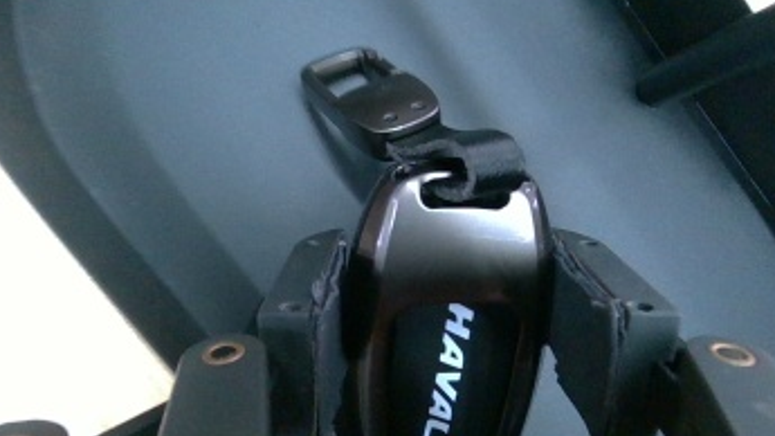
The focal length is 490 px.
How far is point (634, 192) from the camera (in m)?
0.145
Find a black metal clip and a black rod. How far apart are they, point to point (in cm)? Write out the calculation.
Black metal clip: at (371, 88), depth ≈ 10.4 cm
Black rod: at (758, 34), depth ≈ 10.7 cm
Offset in the image plane ≈ 8.6 cm
Depth offset = 10.7 - 10.4 = 0.3 cm
Distance = sqrt(offset in the image plane^2 + depth offset^2) = sqrt(8.6^2 + 0.3^2) = 8.6 cm
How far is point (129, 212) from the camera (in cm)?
12.5
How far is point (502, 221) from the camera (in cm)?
8.3
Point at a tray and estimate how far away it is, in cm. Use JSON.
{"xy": [153, 106], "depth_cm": 12.6}
